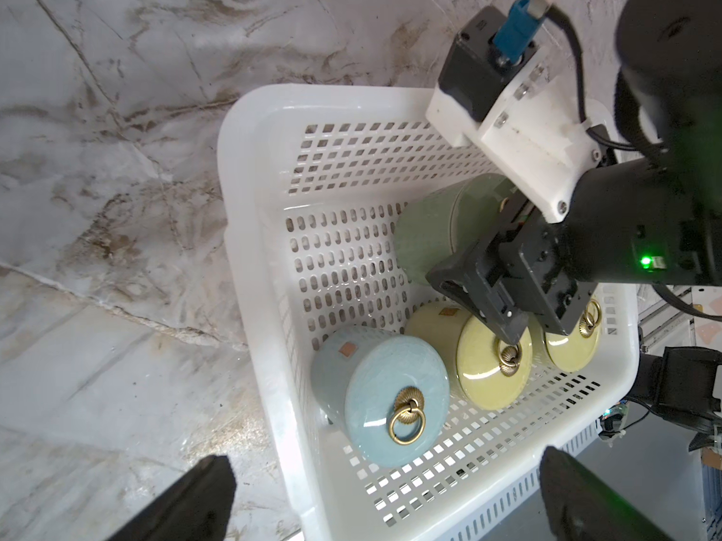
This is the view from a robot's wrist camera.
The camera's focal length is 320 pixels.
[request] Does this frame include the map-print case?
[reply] no
